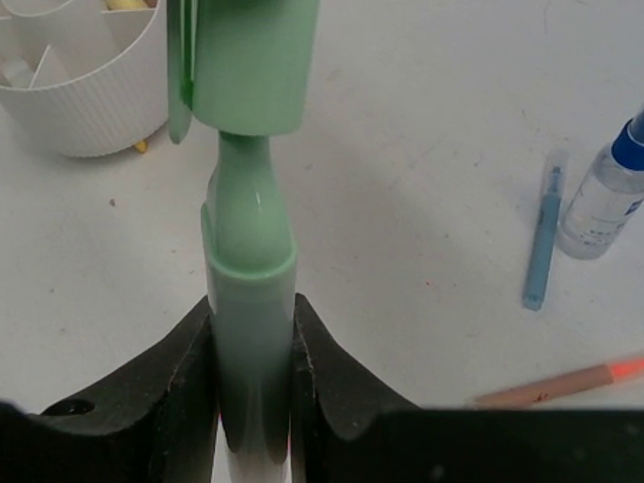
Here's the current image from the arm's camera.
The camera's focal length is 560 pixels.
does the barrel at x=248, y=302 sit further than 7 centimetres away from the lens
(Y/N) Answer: Y
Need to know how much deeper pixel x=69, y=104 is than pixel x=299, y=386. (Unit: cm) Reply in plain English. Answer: Measured from the camera, pixel x=69, y=104 sits behind pixel x=299, y=386 by 28.2 centimetres.
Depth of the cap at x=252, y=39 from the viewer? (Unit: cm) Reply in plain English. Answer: The cap at x=252, y=39 appears at a camera distance of 6.5 centimetres.
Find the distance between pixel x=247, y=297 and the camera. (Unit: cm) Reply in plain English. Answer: The camera's distance to pixel x=247, y=297 comes out to 9.4 centimetres.
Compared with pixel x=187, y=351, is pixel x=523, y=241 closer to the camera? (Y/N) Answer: N
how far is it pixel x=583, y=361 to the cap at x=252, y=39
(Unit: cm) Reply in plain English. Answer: The real-world distance between pixel x=583, y=361 and the cap at x=252, y=39 is approximately 32.7 centimetres.
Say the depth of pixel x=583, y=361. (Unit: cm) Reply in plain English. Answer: From where the picture was taken, pixel x=583, y=361 is about 33.4 centimetres away.
